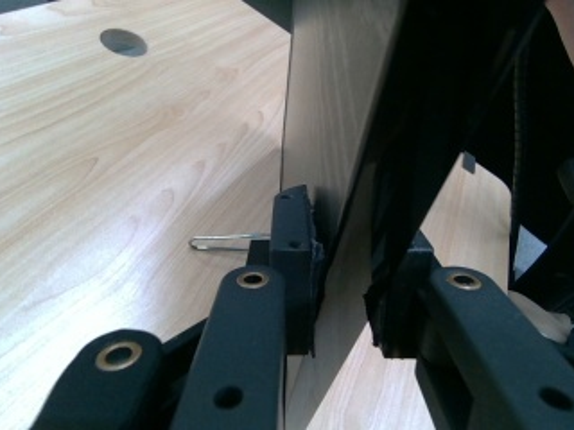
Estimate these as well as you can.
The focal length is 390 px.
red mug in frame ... False.
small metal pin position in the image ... [223, 240]
